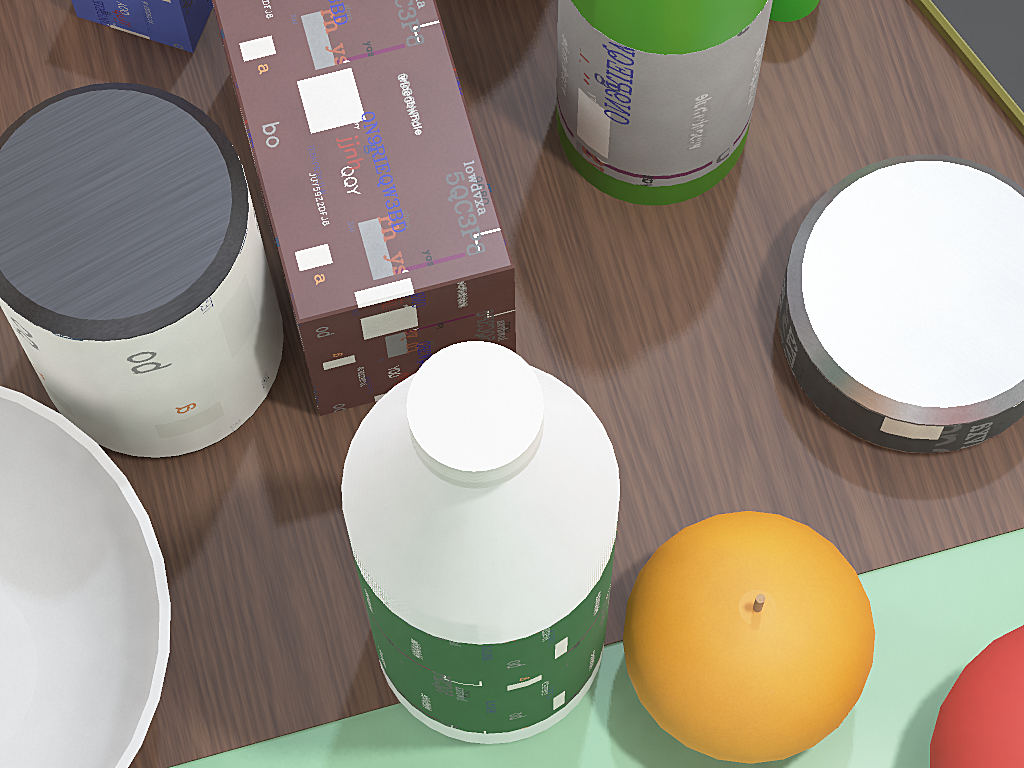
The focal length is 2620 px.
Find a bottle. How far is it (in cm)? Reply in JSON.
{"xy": [484, 542], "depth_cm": 60.0}
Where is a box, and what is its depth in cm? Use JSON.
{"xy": [369, 187], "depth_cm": 72.4}
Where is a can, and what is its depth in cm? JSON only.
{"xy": [136, 269], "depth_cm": 68.5}
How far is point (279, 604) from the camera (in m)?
0.768
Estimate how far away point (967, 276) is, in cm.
76.2
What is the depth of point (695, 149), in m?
0.773
